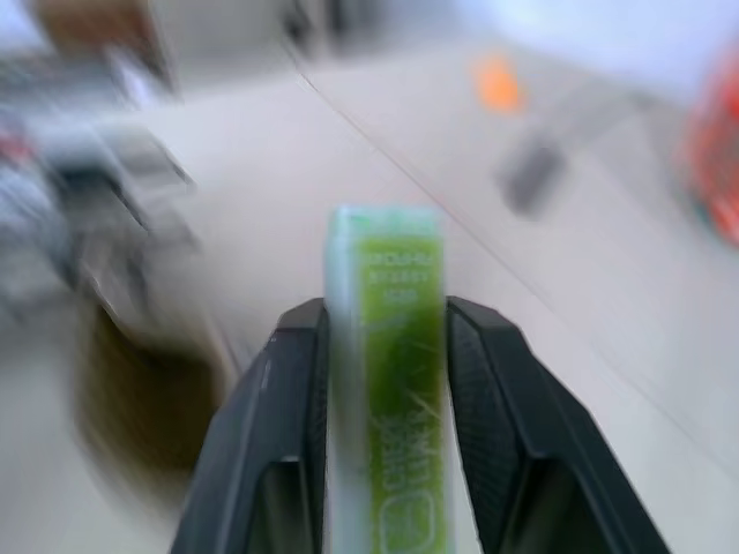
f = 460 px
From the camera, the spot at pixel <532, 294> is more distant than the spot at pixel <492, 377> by 0.29 m.
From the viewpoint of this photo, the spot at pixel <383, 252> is 0.09 m away.
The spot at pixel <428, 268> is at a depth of 0.09 m.
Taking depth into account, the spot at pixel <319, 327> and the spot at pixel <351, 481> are 0.03 m apart.
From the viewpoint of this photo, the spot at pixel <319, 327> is 0.08 m away.
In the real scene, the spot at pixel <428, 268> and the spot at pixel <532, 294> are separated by 0.29 m, point to point.
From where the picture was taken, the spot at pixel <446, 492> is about 0.09 m away.
